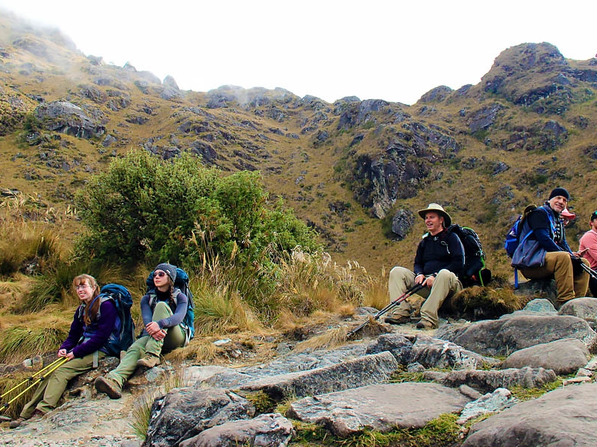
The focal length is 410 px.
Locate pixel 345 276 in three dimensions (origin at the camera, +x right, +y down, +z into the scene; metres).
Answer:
(0.92, 1.04, 7.91)

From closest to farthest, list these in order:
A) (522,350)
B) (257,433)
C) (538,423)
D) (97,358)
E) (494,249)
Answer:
1. (538,423)
2. (257,433)
3. (522,350)
4. (97,358)
5. (494,249)

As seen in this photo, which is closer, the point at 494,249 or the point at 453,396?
the point at 453,396

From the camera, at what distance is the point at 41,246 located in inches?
297

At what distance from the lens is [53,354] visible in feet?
14.5

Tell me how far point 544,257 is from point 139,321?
5.66m

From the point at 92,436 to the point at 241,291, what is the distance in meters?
3.51

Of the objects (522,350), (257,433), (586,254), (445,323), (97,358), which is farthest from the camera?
(586,254)

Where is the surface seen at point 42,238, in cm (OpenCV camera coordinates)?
(-471, 27, 749)

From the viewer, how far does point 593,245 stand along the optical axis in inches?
258

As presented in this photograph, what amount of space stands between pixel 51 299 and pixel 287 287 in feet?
11.5

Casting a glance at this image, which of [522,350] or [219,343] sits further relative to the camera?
[219,343]

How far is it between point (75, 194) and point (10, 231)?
134 cm

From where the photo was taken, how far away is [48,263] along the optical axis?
23.6 feet

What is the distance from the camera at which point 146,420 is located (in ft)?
7.75

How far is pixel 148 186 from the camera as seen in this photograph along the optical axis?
8.02 m

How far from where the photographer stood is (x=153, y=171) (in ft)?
27.8

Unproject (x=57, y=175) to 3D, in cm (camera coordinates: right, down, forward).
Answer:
(-4209, -837, 7083)

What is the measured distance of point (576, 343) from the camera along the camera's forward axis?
240 centimetres

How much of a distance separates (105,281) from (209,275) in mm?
1802

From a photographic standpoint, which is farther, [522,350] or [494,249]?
[494,249]

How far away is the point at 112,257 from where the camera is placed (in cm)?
756

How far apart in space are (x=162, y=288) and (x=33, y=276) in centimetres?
392
